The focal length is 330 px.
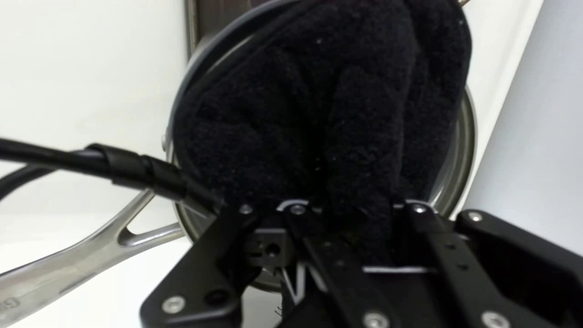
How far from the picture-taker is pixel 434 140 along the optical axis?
149 mm

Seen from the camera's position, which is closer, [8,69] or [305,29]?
[305,29]

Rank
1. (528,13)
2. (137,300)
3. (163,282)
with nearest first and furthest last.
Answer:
(163,282)
(528,13)
(137,300)

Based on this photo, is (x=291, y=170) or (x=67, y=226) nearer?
(x=291, y=170)

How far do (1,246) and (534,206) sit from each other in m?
0.568

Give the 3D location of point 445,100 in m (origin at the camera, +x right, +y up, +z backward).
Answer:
(0.065, 0.028, -0.144)

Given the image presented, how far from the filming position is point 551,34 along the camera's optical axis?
31.1 cm

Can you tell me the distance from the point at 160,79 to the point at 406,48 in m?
0.209

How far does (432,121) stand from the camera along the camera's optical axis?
0.146 m

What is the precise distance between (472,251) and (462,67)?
0.255 ft

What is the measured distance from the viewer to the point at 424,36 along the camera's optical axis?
13.3 centimetres

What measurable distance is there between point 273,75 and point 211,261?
7.3 cm

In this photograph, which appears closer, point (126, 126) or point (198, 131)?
point (198, 131)

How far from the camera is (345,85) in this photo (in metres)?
0.126

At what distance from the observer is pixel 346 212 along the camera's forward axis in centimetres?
13.2

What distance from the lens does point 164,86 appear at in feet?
0.891

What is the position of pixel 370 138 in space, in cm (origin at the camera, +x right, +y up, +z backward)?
(2.9, 1.0, -12.8)

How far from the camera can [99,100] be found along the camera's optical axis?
0.267 m

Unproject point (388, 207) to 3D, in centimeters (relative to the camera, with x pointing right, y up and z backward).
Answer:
(3.7, -1.7, -13.2)

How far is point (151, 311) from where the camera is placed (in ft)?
0.264

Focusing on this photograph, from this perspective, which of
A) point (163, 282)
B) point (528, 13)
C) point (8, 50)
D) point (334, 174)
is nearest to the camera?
point (163, 282)

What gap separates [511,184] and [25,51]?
485 mm

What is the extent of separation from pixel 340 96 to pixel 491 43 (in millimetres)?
257
